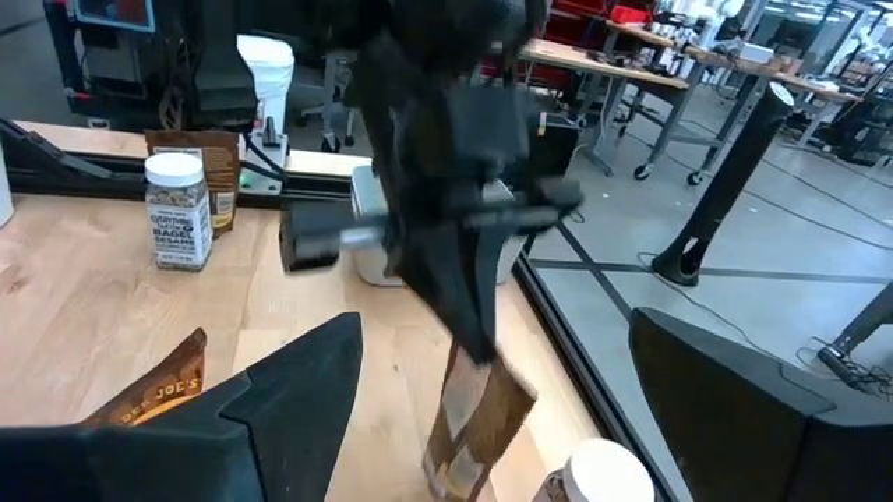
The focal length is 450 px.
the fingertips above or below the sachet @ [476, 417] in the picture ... above
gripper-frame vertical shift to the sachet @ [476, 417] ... 11 centimetres down
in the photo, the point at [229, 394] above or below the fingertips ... below
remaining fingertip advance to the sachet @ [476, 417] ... 10 centimetres
